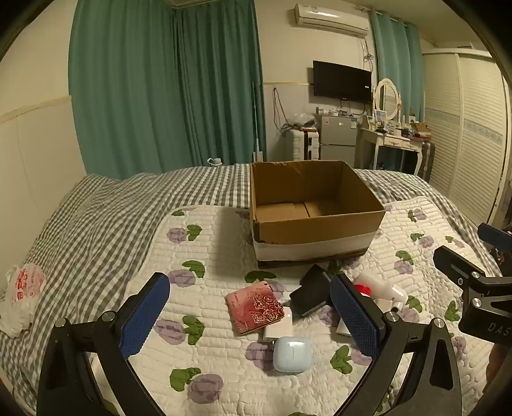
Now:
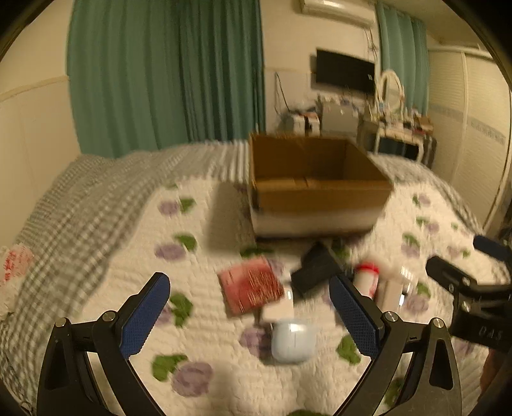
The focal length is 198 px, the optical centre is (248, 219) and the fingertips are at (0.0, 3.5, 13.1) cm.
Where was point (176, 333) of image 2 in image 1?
[189, 350]
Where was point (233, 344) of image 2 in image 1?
[239, 358]
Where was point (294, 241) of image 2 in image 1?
[294, 264]
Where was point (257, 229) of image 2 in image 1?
[259, 255]
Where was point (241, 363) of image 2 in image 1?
[247, 374]
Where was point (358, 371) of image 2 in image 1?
[350, 379]
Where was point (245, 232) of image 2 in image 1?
[249, 257]
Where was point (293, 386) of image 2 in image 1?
[292, 392]
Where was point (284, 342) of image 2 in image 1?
[284, 355]
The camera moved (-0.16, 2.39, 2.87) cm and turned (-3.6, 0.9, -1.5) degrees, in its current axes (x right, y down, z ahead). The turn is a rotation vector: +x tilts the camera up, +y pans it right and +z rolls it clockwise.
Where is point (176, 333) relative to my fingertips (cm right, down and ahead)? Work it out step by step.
Same point in image 1: (189, 350)
Lens distortion: too large to triangulate
Estimated depth ≈ 18.6 cm
Right of the camera ≈ -8.2 cm
Down from the camera ≈ 13.0 cm
Offset = (right, down, depth) - fingertips = (-8.2, 13.0, 18.6) - (0.0, 3.5, 13.1) = (-8.2, 9.5, 5.5) cm
Would closing now pinch that exact spot? no
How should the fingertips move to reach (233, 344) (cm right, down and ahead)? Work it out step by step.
Same point in image 1: (239, 358)
Lens distortion: too large to triangulate
Estimated depth ≈ 18.7 cm
Right of the camera ≈ -1.7 cm
Down from the camera ≈ 13.9 cm
Offset = (right, down, depth) - fingertips = (-1.7, 13.9, 18.7) - (0.0, 3.5, 13.1) = (-1.7, 10.4, 5.6) cm
Would closing now pinch that exact spot? no
